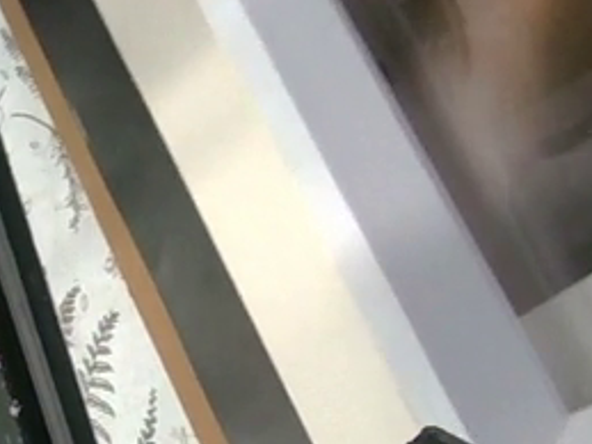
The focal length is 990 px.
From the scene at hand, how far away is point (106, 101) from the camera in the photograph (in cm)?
31.0

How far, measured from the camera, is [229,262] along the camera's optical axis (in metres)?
0.281

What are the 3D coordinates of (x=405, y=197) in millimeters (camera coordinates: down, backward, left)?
(-5, -225, -23)

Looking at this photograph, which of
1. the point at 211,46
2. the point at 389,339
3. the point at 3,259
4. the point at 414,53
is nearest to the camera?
the point at 389,339

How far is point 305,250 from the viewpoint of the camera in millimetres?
266

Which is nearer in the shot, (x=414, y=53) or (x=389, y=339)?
(x=389, y=339)

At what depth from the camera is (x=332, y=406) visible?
0.858ft

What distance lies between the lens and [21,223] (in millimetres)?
342

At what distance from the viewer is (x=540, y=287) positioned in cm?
22.7

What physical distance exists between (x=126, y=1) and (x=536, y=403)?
172mm

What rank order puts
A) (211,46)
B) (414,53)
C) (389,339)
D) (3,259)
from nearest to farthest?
(389,339), (414,53), (211,46), (3,259)

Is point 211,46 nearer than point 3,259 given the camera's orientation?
Yes

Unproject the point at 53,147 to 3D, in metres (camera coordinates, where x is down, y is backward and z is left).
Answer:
(-0.025, -0.329, 0.082)

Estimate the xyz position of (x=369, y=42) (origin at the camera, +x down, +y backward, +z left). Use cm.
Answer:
(-4.3, -25.3, -1.6)

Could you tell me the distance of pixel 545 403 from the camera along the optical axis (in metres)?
0.214

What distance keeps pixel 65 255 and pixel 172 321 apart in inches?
2.12

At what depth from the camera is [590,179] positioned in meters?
0.221

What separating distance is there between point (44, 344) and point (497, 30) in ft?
0.608

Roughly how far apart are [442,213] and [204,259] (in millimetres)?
85

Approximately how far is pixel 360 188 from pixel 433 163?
0.087 feet

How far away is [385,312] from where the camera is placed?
21.8 centimetres

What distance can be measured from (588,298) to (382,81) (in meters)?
0.066
